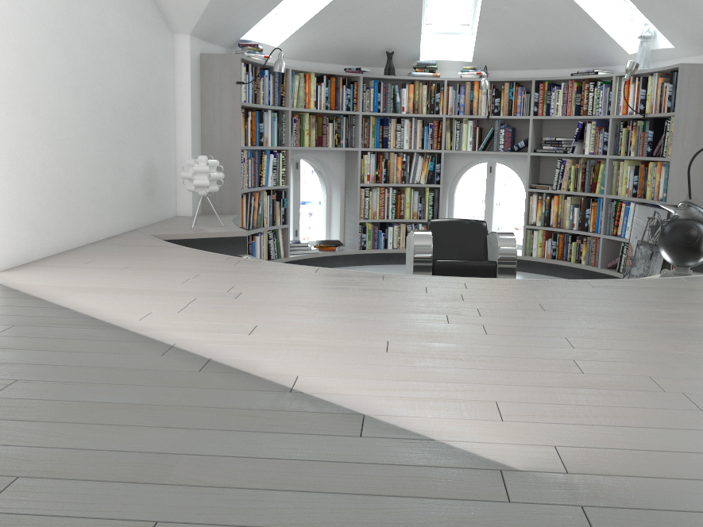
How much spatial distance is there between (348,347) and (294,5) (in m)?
5.30

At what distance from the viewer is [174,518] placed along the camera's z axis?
1.24m

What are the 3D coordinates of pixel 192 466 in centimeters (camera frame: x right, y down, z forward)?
(-32, 41, 144)

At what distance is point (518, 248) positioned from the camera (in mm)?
8053

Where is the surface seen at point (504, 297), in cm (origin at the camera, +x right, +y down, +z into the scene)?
(67, 15, 307)

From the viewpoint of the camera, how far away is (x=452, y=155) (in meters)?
8.00

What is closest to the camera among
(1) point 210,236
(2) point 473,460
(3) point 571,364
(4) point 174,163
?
(2) point 473,460

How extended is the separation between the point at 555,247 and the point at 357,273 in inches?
172

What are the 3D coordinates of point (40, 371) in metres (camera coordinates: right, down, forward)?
(-0.87, 0.30, 1.99)

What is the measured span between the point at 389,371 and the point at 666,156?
4.83m

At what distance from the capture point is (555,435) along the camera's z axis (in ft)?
5.30

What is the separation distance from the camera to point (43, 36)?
370 cm

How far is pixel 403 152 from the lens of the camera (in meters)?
7.69

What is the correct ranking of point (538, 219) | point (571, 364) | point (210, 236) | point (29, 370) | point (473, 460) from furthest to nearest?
1. point (538, 219)
2. point (210, 236)
3. point (571, 364)
4. point (29, 370)
5. point (473, 460)

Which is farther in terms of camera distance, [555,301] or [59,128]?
[59,128]

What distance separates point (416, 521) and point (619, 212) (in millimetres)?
6007

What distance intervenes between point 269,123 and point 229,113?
0.74 m

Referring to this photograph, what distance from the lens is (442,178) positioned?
25.3 feet

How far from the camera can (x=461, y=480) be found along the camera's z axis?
1.39m

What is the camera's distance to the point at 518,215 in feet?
105

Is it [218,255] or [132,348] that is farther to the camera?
[218,255]

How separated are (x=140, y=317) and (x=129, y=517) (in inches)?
56.7

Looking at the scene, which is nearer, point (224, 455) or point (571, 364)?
point (224, 455)
